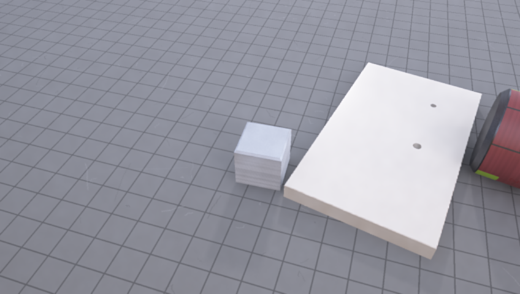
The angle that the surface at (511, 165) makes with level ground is 86 degrees.
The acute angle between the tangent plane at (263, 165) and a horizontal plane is 90 degrees.
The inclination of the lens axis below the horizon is 44 degrees.
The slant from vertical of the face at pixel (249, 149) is 88 degrees.
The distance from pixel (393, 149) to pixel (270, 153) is 10 cm.
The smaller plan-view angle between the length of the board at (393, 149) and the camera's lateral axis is 61 degrees.
